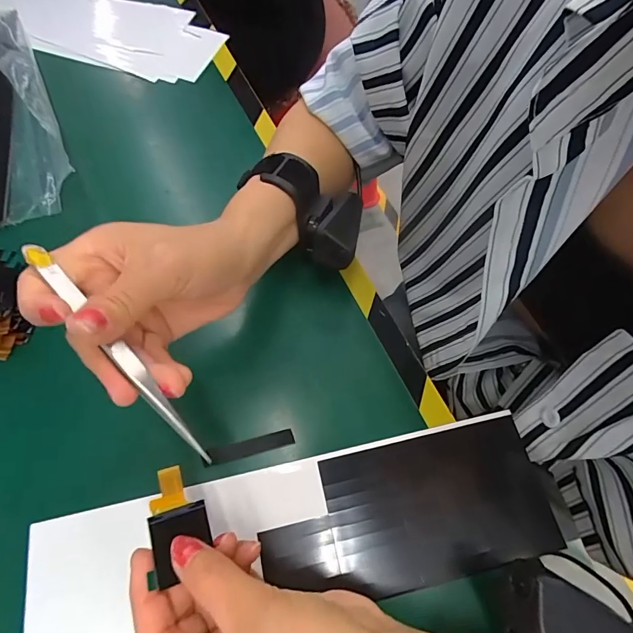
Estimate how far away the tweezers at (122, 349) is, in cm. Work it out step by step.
Edge pixels: (25, 245), (212, 462)
Physical size across the view ≈ 13.0 cm
Apparent size = sqrt((212 - 25)^2 + (462 - 245)^2) = 286 px
Focal length ≈ 410 px
Depth = focal length * physical size / apparent size = 410 * 13.0 / 286 = 18.6 cm
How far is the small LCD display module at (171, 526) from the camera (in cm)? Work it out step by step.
Edge pixels: (175, 466), (175, 585)
Physical size across the view ≈ 5.9 cm
Apparent size = 585 - 466 = 119 px
Depth = focal length * physical size / apparent size = 410 * 5.9 / 119 = 20.3 cm
